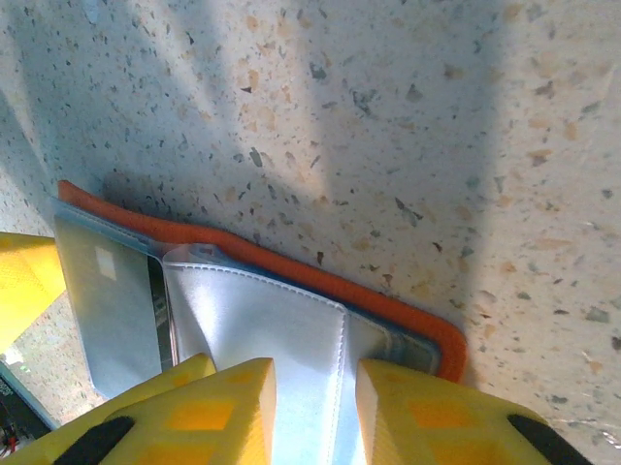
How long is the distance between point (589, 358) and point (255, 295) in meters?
0.072

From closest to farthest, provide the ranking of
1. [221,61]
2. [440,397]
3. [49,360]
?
[440,397] → [221,61] → [49,360]

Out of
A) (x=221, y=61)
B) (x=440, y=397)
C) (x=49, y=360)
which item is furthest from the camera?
(x=49, y=360)

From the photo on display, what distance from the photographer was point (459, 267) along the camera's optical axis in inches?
2.96

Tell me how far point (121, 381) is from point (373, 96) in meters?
0.150

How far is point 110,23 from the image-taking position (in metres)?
0.109

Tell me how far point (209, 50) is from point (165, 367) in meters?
0.102

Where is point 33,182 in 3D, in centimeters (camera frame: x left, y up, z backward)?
(12.9, 2.5, -17.3)

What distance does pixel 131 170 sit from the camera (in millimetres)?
127

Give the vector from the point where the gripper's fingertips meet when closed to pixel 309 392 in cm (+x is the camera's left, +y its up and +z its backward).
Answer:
(0.2, -0.8, -0.9)

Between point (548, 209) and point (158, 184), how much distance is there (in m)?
0.106

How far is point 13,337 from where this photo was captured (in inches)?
6.33

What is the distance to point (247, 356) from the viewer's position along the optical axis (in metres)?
0.108

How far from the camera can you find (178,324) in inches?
4.64

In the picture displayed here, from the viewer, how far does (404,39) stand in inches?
2.65

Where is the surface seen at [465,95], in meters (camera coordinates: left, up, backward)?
(-0.026, 0.024, -0.065)

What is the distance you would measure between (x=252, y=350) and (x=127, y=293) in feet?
0.168

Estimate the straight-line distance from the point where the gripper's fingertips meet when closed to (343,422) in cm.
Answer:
1.8

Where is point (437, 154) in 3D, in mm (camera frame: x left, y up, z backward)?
(-23, 15, -71)

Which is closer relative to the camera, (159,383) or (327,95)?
(327,95)

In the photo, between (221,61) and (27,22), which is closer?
(221,61)

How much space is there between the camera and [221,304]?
0.347 ft

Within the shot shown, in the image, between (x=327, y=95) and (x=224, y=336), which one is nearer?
(x=327, y=95)

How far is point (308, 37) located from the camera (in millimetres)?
77

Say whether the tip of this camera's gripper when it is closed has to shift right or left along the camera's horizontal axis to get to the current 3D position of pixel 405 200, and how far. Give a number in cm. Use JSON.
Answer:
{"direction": "right", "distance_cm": 1.7}

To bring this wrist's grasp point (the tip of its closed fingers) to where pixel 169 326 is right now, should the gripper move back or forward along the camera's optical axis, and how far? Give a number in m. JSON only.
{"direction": "forward", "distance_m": 0.029}

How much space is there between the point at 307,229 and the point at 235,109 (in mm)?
35
